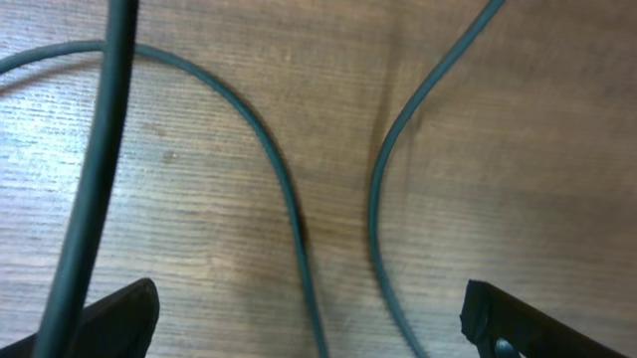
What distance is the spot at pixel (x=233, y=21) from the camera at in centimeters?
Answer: 13.1 cm.
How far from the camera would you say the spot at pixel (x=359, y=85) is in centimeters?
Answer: 13.4 cm.
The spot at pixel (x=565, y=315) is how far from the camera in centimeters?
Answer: 13.8 cm.
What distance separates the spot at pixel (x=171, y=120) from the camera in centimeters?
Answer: 12.8 cm.
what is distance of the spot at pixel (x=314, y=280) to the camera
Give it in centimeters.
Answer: 13.1 cm.
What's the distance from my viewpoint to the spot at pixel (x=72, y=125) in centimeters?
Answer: 12.6 cm.
